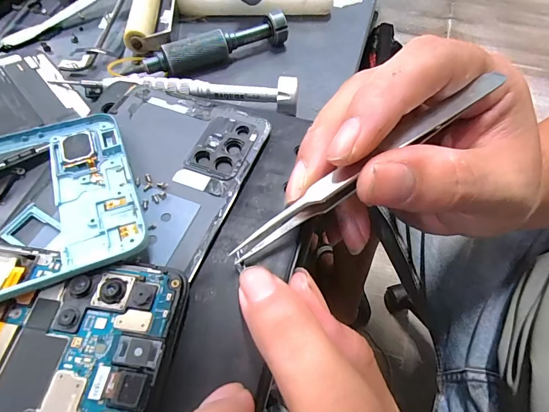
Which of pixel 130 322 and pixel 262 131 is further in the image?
pixel 262 131

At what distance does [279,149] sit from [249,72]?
7.6cm

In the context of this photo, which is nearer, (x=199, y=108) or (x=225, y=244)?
(x=225, y=244)

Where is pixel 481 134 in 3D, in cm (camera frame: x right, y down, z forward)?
(8.6, -3.0, 14.4)

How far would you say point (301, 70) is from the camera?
20.3cm

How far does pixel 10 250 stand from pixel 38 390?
0.048 metres

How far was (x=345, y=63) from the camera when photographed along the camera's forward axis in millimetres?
207

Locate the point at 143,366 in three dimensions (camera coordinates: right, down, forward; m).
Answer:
(-0.036, 0.045, 0.097)

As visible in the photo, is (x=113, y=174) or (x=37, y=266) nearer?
(x=37, y=266)

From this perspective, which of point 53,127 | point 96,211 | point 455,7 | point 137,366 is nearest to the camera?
point 137,366

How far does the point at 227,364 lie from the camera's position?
10.7 centimetres

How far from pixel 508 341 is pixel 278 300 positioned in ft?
0.975

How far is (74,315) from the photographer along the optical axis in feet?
0.341

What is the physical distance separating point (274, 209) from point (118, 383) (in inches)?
2.96

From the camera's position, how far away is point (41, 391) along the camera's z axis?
3.70 inches

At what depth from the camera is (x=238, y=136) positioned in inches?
5.96

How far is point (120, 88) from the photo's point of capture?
16.8 cm

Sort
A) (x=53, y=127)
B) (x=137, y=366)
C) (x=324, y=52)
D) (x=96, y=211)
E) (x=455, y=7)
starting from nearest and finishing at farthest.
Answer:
(x=137, y=366) < (x=96, y=211) < (x=53, y=127) < (x=324, y=52) < (x=455, y=7)

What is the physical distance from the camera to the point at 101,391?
0.307ft

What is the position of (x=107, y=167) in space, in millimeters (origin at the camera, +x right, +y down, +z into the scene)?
(-65, -15, 136)

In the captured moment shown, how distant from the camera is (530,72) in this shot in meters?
1.280

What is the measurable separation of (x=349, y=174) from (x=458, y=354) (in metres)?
0.335

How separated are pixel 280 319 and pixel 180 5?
0.209m
